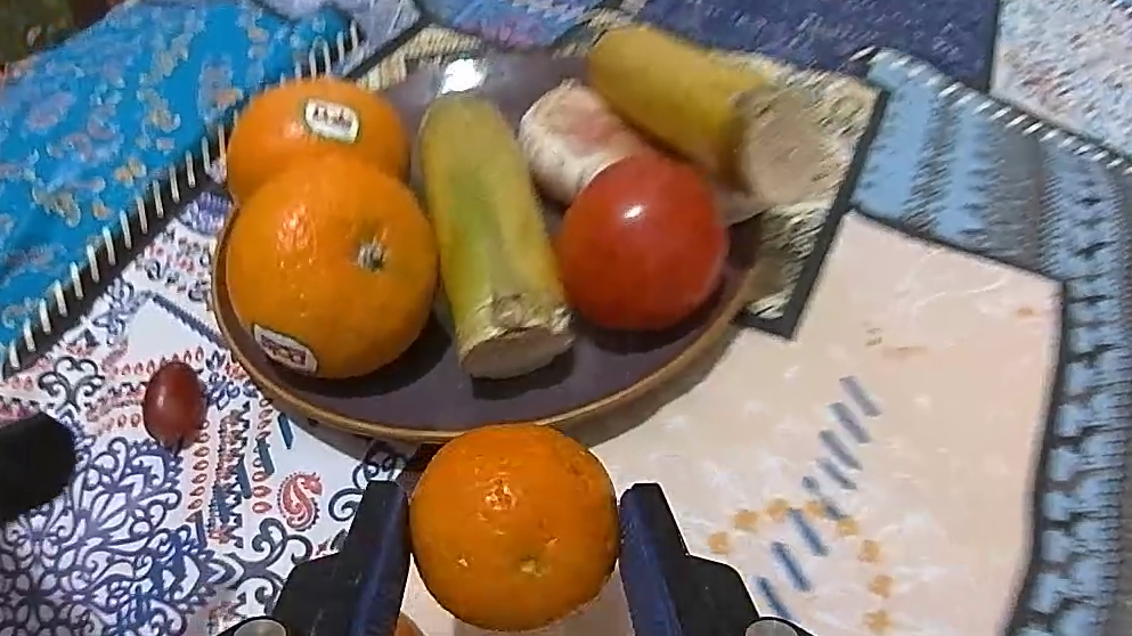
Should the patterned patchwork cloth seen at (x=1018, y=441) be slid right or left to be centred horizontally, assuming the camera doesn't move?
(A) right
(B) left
(B)

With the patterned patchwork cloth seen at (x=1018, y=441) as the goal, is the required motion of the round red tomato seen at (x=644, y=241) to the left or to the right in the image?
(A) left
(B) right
(B)

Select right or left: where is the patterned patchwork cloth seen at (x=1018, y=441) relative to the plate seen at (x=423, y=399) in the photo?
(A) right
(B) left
(A)

